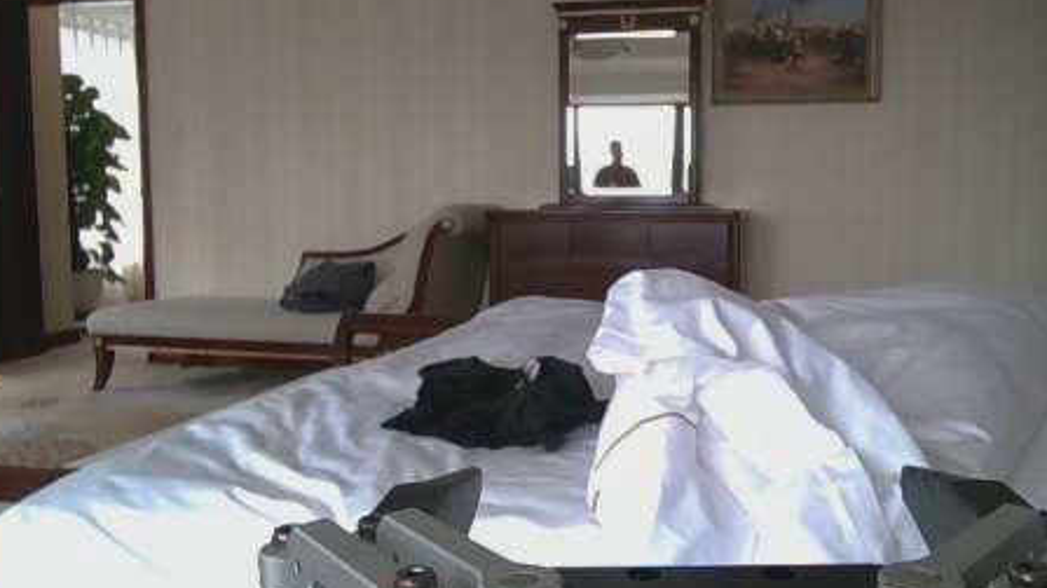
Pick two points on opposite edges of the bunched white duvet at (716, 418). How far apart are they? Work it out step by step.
Actual size: about 29.7 cm
Endpoints: (605, 418), (898, 418)
Size in the image = 898 - 605 = 293 px
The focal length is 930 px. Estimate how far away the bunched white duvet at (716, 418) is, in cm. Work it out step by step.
Distance = focal length * actual size / size in the image = 930 * 29.7 / 293 = 94.3 cm
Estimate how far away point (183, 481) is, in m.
1.040
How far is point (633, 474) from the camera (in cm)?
84.9
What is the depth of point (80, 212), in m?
6.210
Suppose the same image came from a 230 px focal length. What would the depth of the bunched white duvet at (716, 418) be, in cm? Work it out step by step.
Distance = focal length * actual size / size in the image = 230 * 29.7 / 293 = 23.3 cm
